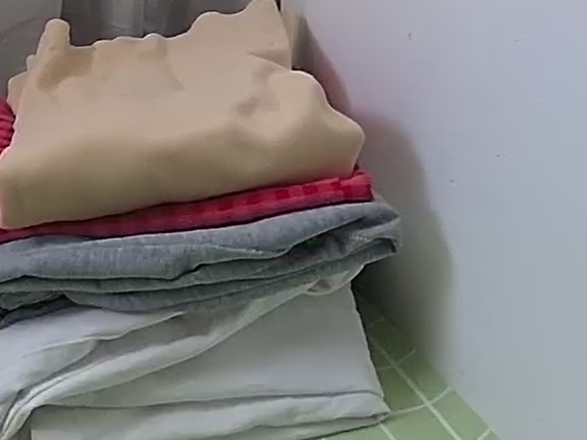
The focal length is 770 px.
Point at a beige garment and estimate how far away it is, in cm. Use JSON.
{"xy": [121, 124], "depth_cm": 42.2}
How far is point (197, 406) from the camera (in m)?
0.438
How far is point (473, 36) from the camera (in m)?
0.385
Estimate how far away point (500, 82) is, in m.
0.375
